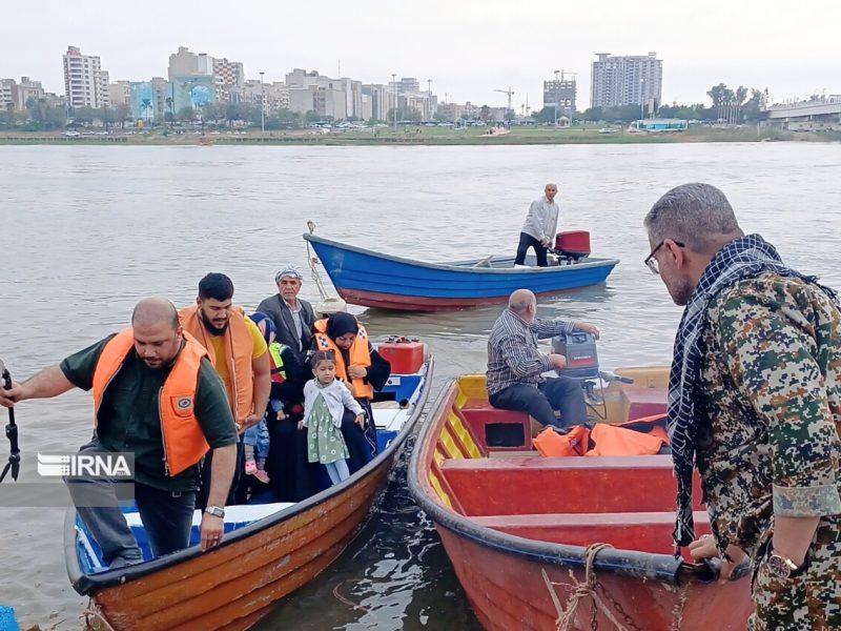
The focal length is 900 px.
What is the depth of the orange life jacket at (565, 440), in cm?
604.7
